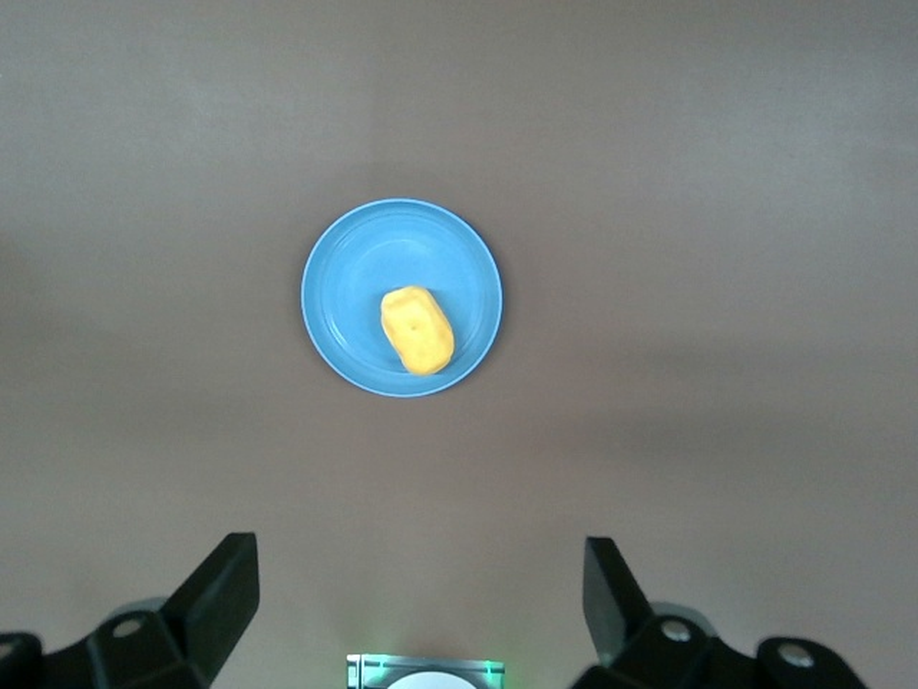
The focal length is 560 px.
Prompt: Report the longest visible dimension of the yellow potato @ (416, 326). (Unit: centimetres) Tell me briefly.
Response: Best guess, 8.8 centimetres.

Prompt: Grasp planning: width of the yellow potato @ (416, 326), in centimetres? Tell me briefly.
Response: 5.7 centimetres

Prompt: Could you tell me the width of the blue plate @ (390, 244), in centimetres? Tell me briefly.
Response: Somewhere near 19.8 centimetres.

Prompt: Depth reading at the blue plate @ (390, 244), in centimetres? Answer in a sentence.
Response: Its depth is about 55.5 centimetres.

